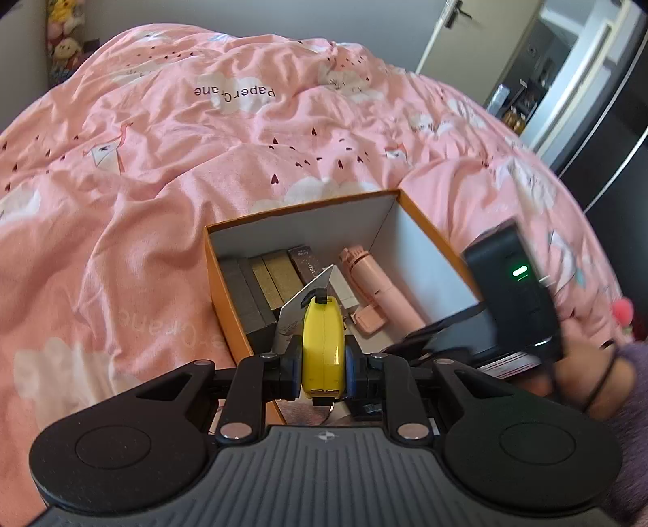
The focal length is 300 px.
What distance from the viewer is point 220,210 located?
13.02 inches

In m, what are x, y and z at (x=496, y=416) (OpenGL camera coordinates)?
(0.041, -0.035, -0.058)

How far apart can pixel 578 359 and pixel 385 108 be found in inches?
30.32

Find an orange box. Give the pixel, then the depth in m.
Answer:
(227,308), 0.211 m

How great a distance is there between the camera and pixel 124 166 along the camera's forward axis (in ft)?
1.16

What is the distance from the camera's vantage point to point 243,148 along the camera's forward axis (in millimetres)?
388

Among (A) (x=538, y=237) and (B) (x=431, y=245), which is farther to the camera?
(A) (x=538, y=237)

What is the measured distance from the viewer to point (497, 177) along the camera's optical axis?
1.764ft

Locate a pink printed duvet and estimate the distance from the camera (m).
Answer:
(162,162), 0.362 m

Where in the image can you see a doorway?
(527, 81)

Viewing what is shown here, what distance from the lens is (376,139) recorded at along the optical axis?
0.58 m

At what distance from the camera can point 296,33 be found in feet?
4.97

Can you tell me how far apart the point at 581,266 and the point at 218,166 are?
552mm

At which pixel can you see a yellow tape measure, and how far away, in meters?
(323,345), 0.131 meters

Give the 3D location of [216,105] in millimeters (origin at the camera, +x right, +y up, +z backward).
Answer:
(-207, 317, -487)

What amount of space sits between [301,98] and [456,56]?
6.341ft

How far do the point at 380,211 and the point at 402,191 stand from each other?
3.5 cm

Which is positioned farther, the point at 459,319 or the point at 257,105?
the point at 257,105

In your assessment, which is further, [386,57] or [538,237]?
[386,57]

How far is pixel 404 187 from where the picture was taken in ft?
1.54

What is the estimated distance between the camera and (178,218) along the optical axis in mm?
307
